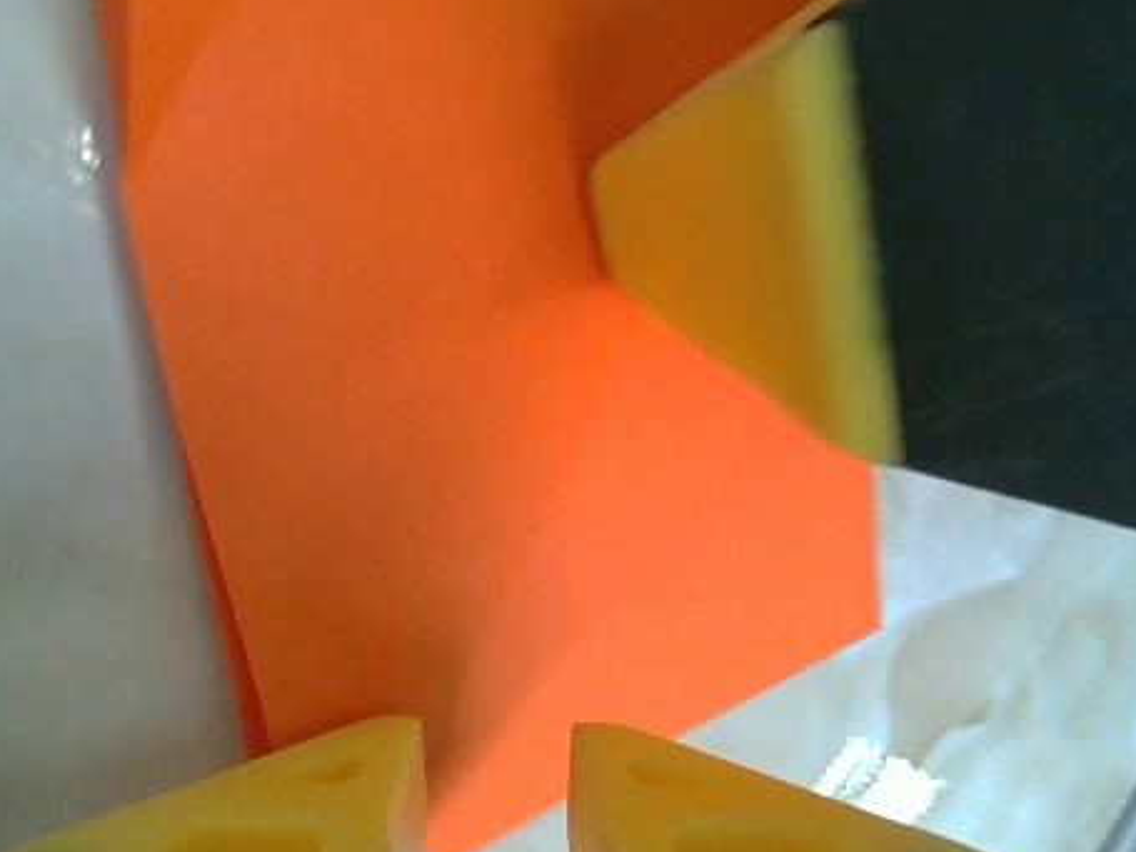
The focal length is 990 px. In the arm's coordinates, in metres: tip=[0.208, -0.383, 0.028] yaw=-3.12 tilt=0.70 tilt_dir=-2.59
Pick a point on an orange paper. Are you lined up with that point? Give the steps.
Orange paper: at (503, 518)
Going straight down, the gripper lands at: (434, 724)
Offset right in the image ≈ 0.007 m
Offset up in the image ≈ 0.021 m
Image right, in the arm's axes = (cos(yaw), sin(yaw)) = (cos(-3.12), sin(-3.12)) = (-1.000, -0.022)
Image up, in the arm's axes = (-sin(yaw), cos(yaw)) = (0.022, -1.000)
Move = offset right × image right + offset up × image up = 0.007 × (-1.000, -0.022) + 0.021 × (0.022, -1.000) = (-0.007, -0.021) m
Goal = tip + move = (0.208, -0.383) + (-0.007, -0.021) = (0.201, -0.404) m
Length of the move = √((-0.007)² + (-0.021)²) = 0.022 m
Lined up (within 0.02 m)? 0.022 ≥ 0.02, so no
